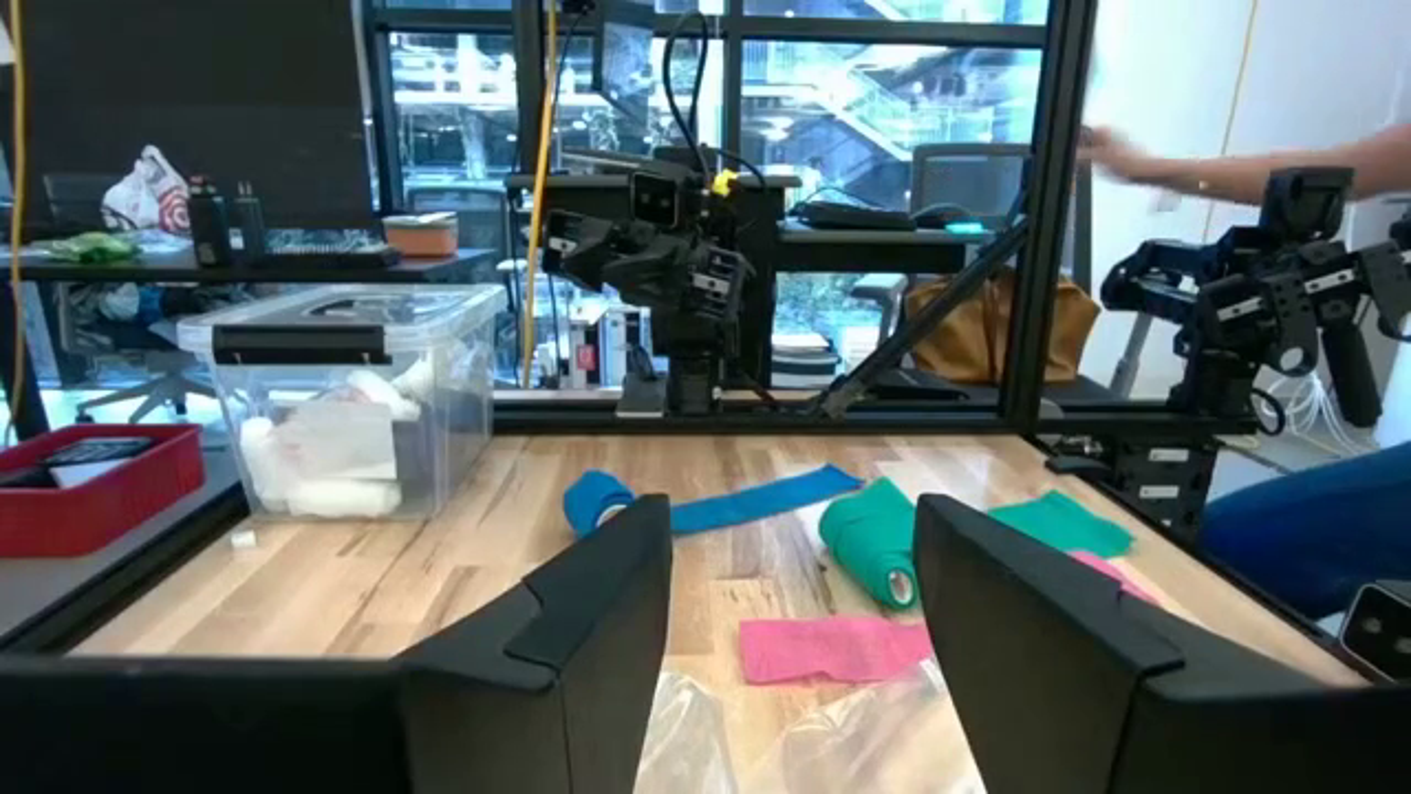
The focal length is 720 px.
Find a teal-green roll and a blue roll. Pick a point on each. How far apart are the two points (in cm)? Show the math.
Teal-green roll: at (869, 519), depth ≈ 49.9 cm
Blue roll: at (596, 495), depth ≈ 54.4 cm
Offset in the image plane ≈ 19.9 cm
Depth offset = 54.4 - 49.9 = 4.5 cm
Straight-line distance = √(offset in the image plane² + depth offset²) = √(19.9² + 4.5²) = 20.4 cm
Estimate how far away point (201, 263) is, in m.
1.970
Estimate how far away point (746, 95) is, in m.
3.394
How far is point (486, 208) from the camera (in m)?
3.176
